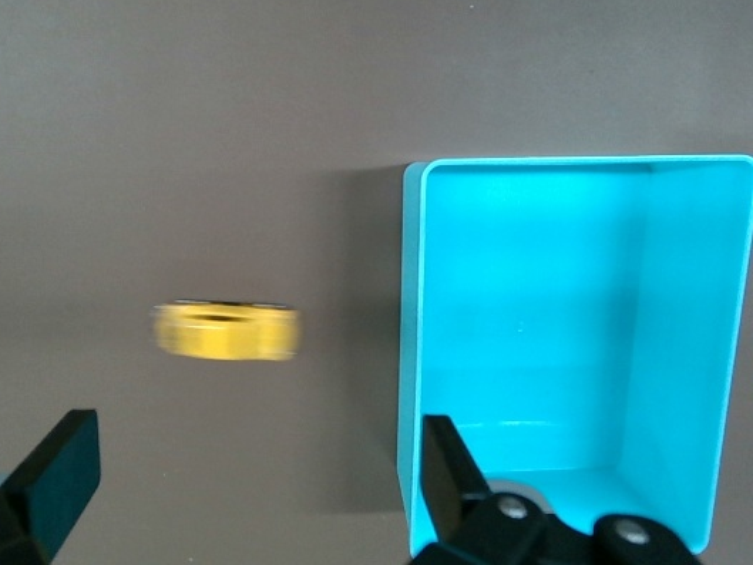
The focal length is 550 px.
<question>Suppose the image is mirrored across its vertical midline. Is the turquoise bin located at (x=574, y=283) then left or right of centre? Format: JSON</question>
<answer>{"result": "left"}</answer>
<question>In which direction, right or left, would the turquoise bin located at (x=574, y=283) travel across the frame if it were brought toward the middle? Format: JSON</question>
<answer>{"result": "left"}</answer>
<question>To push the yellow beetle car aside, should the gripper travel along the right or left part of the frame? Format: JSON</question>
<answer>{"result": "left"}</answer>
